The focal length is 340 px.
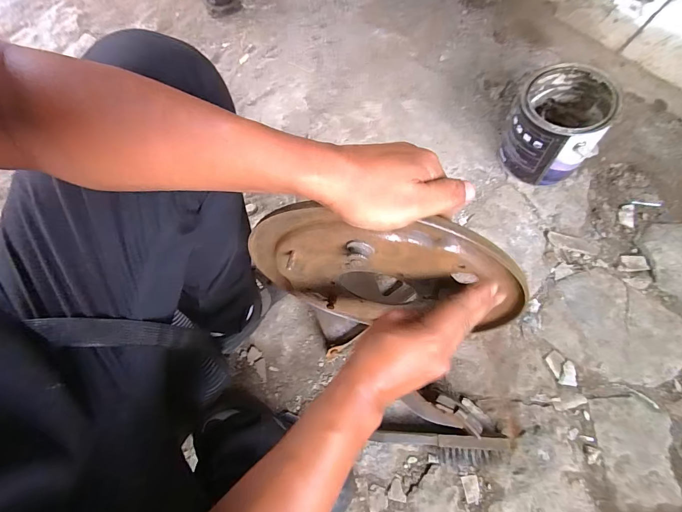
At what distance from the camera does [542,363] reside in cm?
59.9

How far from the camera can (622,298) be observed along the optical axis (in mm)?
616

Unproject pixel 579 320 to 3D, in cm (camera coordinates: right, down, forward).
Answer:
(43.3, 11.6, 61.1)

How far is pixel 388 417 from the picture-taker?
0.575m

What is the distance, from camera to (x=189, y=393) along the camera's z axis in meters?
0.507

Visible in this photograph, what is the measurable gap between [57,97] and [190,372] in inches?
16.68

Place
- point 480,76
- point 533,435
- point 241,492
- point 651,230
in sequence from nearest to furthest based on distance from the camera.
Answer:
point 241,492 → point 533,435 → point 651,230 → point 480,76

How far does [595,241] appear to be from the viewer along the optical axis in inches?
25.97

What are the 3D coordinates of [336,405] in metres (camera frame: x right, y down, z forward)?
(-0.004, 0.122, 0.274)

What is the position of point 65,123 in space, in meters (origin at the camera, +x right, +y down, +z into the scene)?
(-0.176, -0.085, 0.216)

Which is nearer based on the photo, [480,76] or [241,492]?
[241,492]

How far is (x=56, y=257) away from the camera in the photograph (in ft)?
0.992

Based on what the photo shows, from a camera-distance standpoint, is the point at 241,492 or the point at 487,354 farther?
the point at 487,354

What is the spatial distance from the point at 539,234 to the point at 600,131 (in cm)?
19.4

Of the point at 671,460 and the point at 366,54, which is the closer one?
the point at 671,460

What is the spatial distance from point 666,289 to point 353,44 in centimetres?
81.7

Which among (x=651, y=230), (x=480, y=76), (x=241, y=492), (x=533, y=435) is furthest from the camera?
(x=480, y=76)

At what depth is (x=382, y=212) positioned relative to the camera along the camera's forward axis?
23.5 cm

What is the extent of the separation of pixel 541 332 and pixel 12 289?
29.08 inches

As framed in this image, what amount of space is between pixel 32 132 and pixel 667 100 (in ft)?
3.518

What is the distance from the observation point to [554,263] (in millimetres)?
645

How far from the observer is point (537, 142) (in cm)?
57.2

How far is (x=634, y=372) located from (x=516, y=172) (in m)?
0.410
